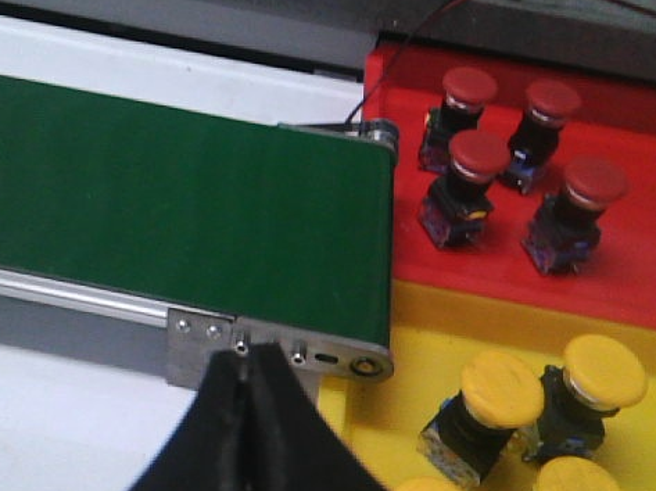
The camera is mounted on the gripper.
> Stitching this image onto the left end of a panorama, would the red button @ (470, 86) sit nearer the stitch line than the far edge?
[A] no [B] yes
[B] yes
> Suppose someone pokes the red button @ (470, 86) so it slides right in the picture; does it go toward the centre or away from the centre of the frame?
[A] away from the centre [B] toward the centre
[A] away from the centre
